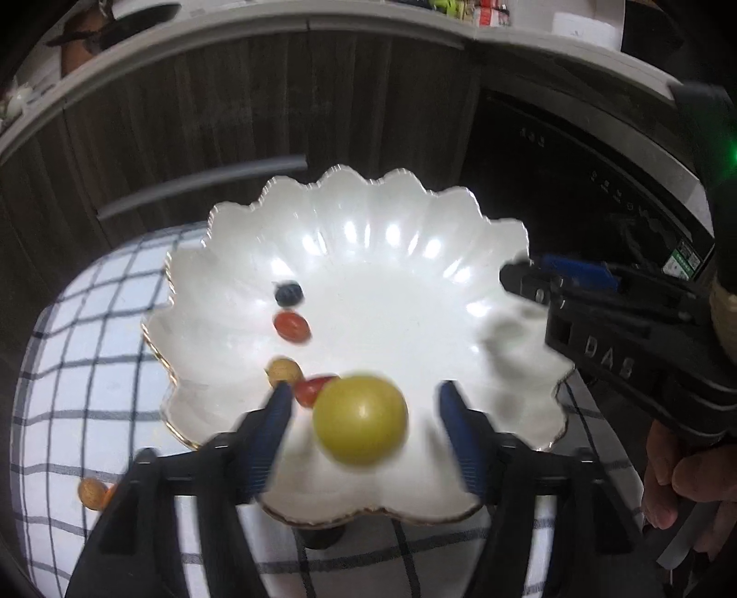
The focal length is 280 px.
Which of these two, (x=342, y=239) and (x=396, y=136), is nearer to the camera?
(x=342, y=239)

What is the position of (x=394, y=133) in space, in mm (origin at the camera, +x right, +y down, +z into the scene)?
(72, -435, 582)

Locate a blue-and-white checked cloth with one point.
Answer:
(92, 368)

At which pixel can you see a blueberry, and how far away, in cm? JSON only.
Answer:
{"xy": [289, 295], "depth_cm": 21.6}

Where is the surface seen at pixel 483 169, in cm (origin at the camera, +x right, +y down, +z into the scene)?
(28.7, -34.8, 57.8)

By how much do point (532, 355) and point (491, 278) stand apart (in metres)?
0.080

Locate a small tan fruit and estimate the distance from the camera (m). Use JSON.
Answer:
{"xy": [282, 370], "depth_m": 0.166}

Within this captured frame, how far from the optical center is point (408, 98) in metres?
0.511

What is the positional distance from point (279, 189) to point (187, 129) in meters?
0.453

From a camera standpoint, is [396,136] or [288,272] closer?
[288,272]

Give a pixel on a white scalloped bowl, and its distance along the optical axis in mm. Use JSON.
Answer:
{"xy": [415, 258], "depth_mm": 259}

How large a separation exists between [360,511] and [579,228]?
51.9cm

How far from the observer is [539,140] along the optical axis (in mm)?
385

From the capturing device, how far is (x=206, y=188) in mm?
545

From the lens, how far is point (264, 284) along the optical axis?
22.8 cm

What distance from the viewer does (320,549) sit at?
117 mm

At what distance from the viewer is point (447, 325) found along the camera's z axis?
0.721ft

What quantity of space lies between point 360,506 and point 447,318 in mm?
165

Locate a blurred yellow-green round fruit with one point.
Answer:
[360,420]

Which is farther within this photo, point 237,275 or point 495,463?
point 237,275

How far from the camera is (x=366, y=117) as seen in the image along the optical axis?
534 mm

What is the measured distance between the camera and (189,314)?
16.1 cm
